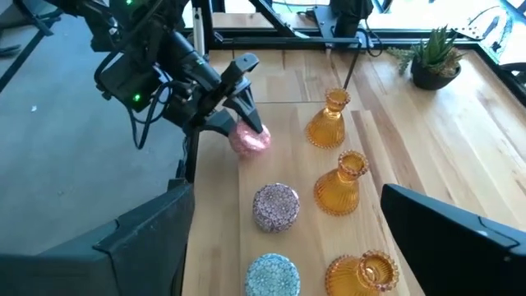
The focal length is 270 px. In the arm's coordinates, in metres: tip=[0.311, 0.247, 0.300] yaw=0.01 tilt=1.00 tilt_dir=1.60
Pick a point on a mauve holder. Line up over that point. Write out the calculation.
Mauve holder: pixel (275, 205)
Where the gripper would land: (284, 288)
Gap right in the picture ≈ -0.007 m
Gap up in the picture ≈ 0.099 m
Picture right, in the arm's axes = (cos(yaw), sin(yaw)) = (cos(0.01), sin(0.01)) = (1.000, 0.010)
Picture up, in the arm's axes = (-sin(yaw), cos(yaw)) = (-0.010, 1.000)
Move = gap right · picture right + gap up · picture up = -0.007 · (1.000, 0.010) + 0.099 · (-0.010, 1.000) = (-0.008, 0.099) m
Target = tip + move = (0.311, 0.247) + (-0.008, 0.099) = (0.303, 0.346) m
Length of the move = √((-0.008)² + 0.099²) = 0.099 m
Lined up before the move (within 0.02 m)? 0.099 ≥ 0.02, so no
